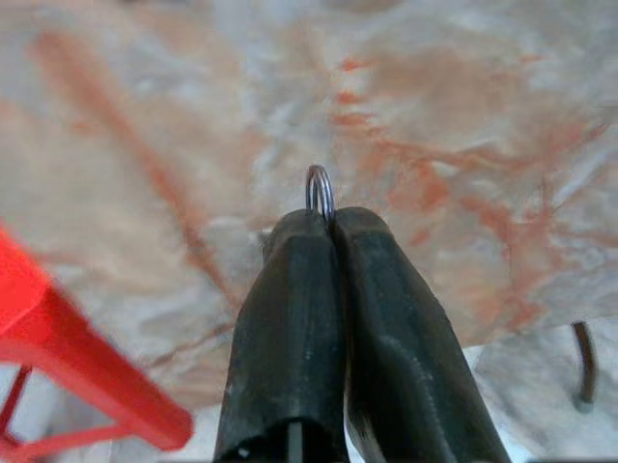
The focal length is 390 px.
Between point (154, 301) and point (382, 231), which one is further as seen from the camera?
point (154, 301)

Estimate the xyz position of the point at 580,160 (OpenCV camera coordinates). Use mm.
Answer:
(250, -62, 356)

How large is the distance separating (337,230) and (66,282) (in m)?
0.346

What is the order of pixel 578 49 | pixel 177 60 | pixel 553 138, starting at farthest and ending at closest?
pixel 553 138
pixel 578 49
pixel 177 60

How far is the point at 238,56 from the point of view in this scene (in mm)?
251

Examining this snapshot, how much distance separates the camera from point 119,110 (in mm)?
260

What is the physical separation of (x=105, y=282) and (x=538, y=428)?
0.800 m

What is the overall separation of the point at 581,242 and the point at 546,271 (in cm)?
5.0

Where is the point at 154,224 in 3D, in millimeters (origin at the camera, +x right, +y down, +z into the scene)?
(-130, -3, 324)

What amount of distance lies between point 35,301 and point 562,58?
639mm

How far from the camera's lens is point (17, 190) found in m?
0.285

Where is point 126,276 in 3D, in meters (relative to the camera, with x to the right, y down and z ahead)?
(-0.167, 0.044, 0.354)

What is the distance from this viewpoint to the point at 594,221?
0.413m

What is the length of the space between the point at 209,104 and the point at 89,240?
0.159 meters

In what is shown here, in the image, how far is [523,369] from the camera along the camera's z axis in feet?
2.679

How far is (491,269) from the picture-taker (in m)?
0.439

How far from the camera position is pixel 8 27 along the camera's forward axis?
0.220 m

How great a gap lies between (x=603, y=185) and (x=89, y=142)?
1.507ft

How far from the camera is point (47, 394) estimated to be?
36.08 inches

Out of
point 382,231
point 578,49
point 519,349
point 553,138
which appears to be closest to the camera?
point 382,231

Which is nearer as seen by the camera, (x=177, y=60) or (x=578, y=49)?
(x=177, y=60)

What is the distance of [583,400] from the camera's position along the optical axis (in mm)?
758

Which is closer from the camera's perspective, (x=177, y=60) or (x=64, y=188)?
(x=177, y=60)
